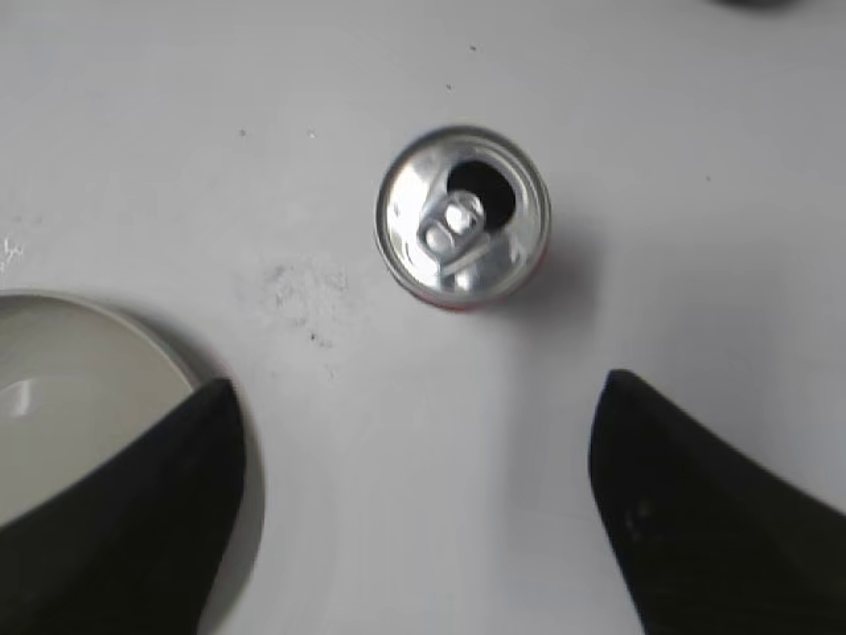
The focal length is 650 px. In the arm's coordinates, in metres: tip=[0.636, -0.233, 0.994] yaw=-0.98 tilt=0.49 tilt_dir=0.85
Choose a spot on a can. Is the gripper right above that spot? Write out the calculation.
Can: at (463, 208)
Where the gripper would land: (467, 360)
Gap right in the picture ≈ 0.005 m
Gap up in the picture ≈ 0.054 m
Picture right, in the arm's axes = (cos(yaw), sin(yaw)) = (cos(-0.98), sin(-0.98)) = (0.557, -0.830)
Picture up, in the arm's axes = (-sin(yaw), cos(yaw)) = (0.830, 0.557)
Move = gap right × picture right + gap up × picture up = 0.005 × (0.557, -0.830) + 0.054 × (0.830, 0.557) = (0.048, 0.026) m
Goal = tip + move = (0.636, -0.233) + (0.048, 0.026) = (0.684, -0.207) m
Distance to move = √(0.048² + 0.026²) = 0.055 m
Lined up (within 0.02 m)? 0.055 ≥ 0.02, so no
